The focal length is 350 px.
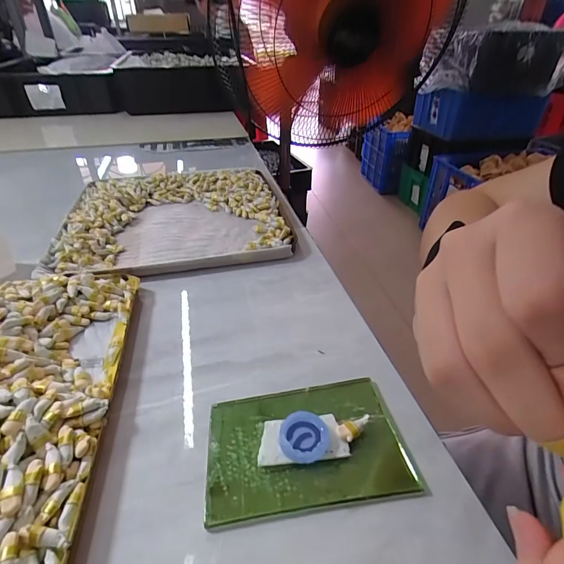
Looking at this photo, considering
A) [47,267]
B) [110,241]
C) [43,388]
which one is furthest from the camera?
[110,241]

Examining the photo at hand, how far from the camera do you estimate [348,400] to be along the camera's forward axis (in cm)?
21.4

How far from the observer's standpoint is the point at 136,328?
269 mm

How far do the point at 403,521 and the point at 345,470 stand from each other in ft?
0.108

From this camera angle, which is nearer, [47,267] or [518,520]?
[518,520]

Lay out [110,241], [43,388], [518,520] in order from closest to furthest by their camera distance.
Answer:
1. [518,520]
2. [43,388]
3. [110,241]

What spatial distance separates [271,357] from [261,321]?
0.125ft

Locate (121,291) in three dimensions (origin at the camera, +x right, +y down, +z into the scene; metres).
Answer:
(-0.133, 0.008, 0.292)

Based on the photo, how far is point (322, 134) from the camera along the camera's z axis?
0.777 meters

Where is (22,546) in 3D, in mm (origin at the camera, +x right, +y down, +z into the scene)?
(-108, 110, 146)

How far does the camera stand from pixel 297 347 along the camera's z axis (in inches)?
9.97

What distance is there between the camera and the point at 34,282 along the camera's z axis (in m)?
0.284

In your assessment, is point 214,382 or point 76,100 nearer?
point 214,382

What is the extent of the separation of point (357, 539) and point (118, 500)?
0.116 metres

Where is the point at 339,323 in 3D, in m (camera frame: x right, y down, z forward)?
(0.045, 0.032, 0.272)

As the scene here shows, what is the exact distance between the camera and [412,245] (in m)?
1.885

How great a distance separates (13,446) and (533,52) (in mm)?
2038

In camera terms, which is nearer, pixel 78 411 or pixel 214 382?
pixel 78 411

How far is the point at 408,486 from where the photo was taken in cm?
17.7

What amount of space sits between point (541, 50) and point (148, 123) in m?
1.650

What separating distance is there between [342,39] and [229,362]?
610 mm

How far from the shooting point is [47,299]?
0.257m

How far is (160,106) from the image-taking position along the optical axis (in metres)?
0.817
